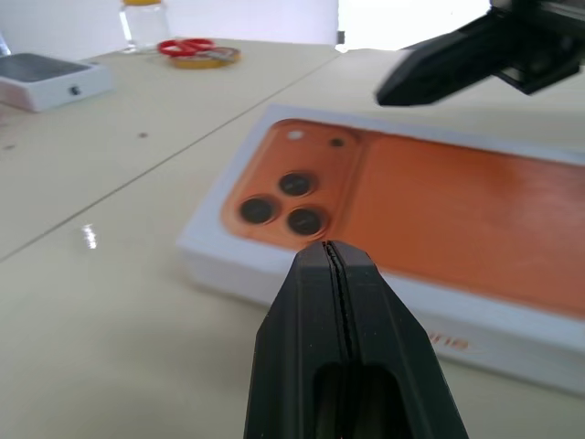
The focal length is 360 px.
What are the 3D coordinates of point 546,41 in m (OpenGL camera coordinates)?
(0.120, 0.086, -0.170)

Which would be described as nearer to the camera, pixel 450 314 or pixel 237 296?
pixel 450 314

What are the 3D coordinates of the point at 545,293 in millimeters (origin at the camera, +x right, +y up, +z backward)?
(79, -23, -112)

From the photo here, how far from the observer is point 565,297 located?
0.363 ft

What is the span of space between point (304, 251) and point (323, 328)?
0.03 m

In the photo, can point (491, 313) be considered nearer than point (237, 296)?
Yes

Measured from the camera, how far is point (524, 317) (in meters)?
0.11

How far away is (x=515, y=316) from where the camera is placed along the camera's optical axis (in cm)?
10.7

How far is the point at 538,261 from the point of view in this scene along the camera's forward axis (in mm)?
119

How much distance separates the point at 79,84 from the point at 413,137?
389mm

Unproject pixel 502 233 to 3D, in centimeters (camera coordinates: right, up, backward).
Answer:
(7.4, -0.4, -12.7)

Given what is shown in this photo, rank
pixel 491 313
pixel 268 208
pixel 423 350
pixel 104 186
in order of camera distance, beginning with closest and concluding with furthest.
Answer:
pixel 423 350 < pixel 491 313 < pixel 268 208 < pixel 104 186

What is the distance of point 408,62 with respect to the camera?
0.19 metres

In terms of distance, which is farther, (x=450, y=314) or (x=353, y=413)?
(x=450, y=314)

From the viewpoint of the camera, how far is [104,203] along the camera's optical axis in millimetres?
219

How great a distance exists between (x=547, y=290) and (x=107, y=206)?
22.0 centimetres

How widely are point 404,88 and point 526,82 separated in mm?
61

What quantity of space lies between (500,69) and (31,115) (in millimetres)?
412

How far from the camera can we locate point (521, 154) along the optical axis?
0.15 meters

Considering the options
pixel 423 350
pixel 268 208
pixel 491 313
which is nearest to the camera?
pixel 423 350

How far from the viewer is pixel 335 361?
5.7 cm

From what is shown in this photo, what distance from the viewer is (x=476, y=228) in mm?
129

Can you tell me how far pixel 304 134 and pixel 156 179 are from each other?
123 millimetres
